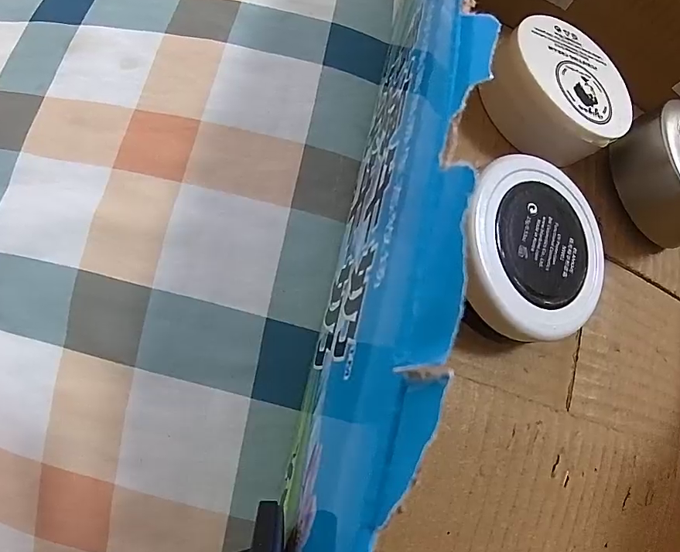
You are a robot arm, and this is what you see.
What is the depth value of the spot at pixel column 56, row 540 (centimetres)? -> 13.7
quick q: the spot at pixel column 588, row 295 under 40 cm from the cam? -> Yes.
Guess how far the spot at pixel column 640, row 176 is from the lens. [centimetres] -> 20.0
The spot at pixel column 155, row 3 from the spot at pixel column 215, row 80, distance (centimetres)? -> 6.4
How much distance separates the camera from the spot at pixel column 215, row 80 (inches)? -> 7.6
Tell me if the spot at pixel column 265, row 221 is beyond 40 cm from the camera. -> No.
